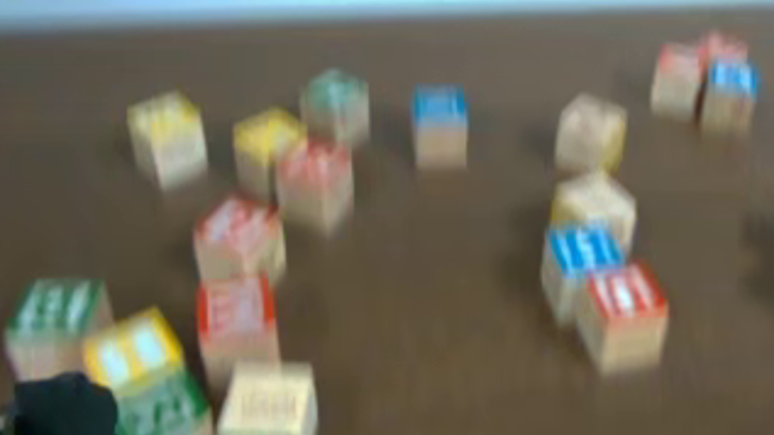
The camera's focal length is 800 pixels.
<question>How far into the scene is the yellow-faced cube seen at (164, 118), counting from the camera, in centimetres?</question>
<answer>43.9 cm</answer>
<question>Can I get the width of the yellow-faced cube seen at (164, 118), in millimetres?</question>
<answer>39 mm</answer>
